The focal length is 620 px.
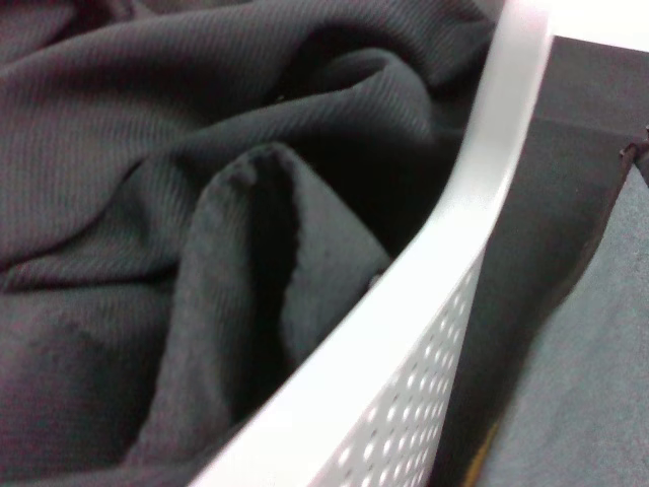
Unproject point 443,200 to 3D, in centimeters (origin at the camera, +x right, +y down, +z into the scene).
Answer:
(2.1, -0.8, 10.2)

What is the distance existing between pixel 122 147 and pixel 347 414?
7.7cm

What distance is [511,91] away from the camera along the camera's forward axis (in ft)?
0.321

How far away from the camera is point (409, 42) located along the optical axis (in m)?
0.132

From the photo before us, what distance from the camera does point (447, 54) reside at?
143mm

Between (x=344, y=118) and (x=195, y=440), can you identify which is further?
(x=344, y=118)

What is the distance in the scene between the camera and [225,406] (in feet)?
0.311

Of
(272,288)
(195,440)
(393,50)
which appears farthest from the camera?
(393,50)

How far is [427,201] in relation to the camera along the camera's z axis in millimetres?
120

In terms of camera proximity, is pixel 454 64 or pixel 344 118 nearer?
pixel 344 118

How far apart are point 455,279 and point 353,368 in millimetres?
24

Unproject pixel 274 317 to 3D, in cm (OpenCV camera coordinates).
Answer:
(-0.7, 1.2, 10.2)

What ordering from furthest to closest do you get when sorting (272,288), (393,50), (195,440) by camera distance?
(393,50)
(272,288)
(195,440)

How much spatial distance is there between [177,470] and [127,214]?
0.066m

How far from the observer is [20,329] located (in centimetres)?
9.8

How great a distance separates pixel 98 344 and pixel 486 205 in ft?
0.226

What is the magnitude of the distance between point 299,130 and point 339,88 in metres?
0.017

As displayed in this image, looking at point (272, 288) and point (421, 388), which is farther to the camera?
point (421, 388)

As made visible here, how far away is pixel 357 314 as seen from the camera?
0.083 metres

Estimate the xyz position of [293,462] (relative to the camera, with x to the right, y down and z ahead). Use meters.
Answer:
(-0.003, 0.023, 0.066)

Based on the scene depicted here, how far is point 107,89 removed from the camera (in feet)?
0.406

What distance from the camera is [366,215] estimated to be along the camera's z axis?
0.403 feet
